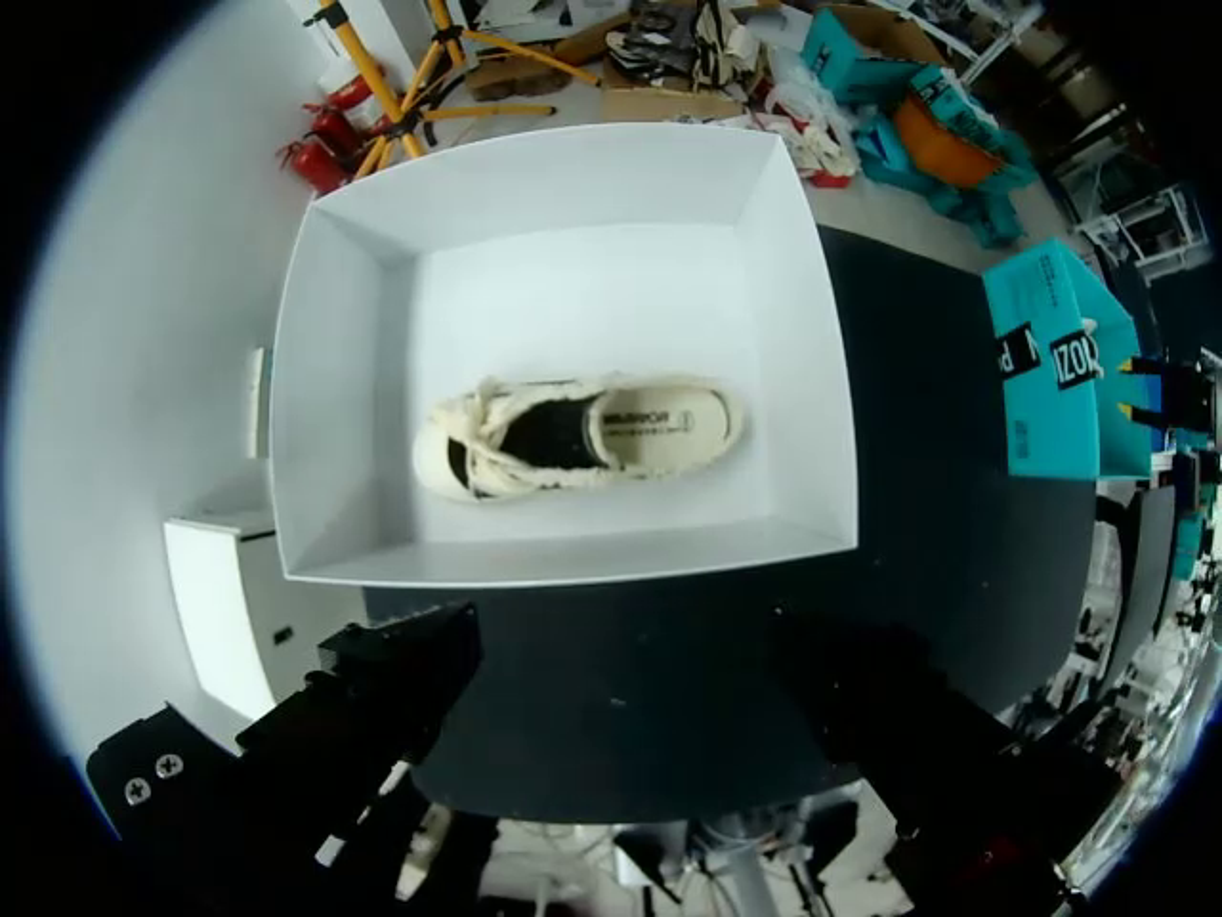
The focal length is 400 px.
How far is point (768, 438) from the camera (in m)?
0.342
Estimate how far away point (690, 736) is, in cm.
34.6
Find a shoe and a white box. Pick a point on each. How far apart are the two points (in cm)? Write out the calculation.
Shoe: at (503, 440), depth ≈ 27.9 cm
White box: at (592, 249), depth ≈ 33.8 cm
Difference in the image plane ≈ 19.4 cm
Depth difference = 33.8 − 27.9 = 5.9 cm
Straight-line distance = √(difference in the image plane² + depth difference²) = √(19.4² + 5.9²) = 20.3 cm
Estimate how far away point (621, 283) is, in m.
0.339
